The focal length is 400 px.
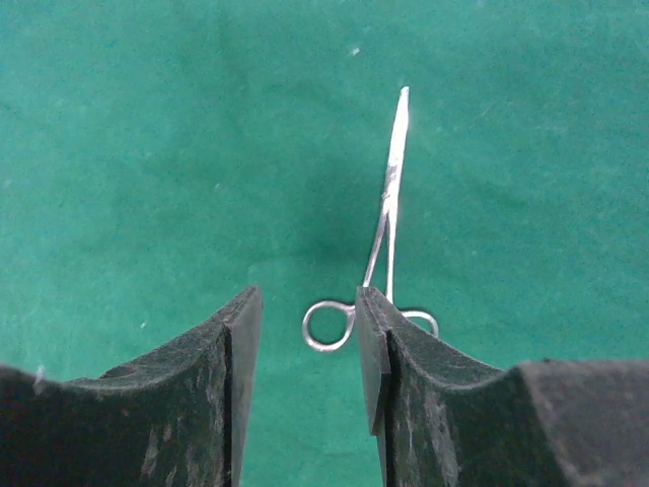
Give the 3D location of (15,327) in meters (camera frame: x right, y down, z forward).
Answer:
(-0.166, 0.044, 0.211)

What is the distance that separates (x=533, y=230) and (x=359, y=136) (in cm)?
8.7

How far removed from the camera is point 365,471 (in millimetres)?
237

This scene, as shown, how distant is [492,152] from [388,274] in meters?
0.068

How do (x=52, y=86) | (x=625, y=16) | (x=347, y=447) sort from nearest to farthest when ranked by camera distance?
(x=625, y=16) < (x=52, y=86) < (x=347, y=447)

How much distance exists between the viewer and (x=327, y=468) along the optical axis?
0.781 feet

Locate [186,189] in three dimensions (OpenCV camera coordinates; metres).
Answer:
(-0.062, -0.025, 0.176)

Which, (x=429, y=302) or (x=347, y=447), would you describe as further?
(x=347, y=447)

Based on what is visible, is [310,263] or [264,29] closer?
[264,29]

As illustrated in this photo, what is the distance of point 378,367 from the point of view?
0.087 metres

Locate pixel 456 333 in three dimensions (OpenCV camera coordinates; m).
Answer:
(0.064, 0.043, 0.196)

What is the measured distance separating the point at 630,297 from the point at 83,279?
10.32 inches

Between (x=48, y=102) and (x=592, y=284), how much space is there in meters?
0.251

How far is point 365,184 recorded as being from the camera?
17.0 cm

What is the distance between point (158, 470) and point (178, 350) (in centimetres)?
3.0

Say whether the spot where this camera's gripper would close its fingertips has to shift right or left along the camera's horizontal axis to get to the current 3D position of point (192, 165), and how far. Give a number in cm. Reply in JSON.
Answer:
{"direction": "left", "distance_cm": 5.1}

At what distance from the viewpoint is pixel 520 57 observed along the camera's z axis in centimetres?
14.7

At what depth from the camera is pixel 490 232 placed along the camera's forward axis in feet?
0.574

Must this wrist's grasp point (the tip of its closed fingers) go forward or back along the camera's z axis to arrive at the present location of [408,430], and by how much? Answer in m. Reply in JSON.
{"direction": "back", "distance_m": 0.088}

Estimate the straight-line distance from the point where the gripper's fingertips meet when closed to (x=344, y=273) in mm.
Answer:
41

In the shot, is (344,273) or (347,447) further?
(347,447)

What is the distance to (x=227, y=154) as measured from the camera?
0.554 feet

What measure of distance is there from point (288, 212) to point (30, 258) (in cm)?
13.1

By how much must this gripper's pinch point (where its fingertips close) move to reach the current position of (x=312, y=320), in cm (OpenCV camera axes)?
(0.0, 1.9, 4.9)

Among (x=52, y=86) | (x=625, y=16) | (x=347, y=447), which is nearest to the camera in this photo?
(x=625, y=16)

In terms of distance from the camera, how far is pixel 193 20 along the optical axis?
14.9 centimetres

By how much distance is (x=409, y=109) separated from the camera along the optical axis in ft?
0.516
